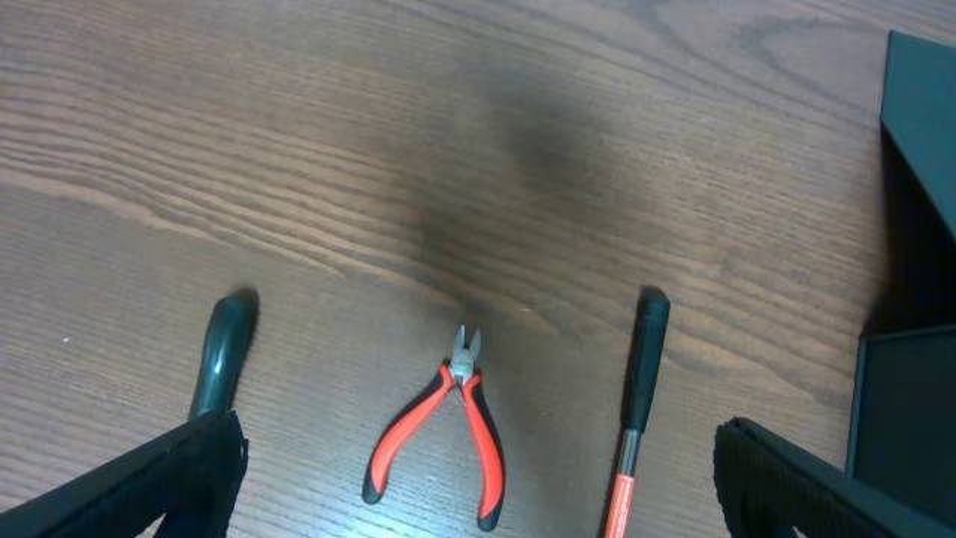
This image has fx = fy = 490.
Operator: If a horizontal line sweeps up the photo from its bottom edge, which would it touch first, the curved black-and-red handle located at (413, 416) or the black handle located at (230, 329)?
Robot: the curved black-and-red handle
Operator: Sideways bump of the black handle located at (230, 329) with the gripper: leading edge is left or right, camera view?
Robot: left
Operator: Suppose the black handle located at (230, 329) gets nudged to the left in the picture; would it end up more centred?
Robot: no
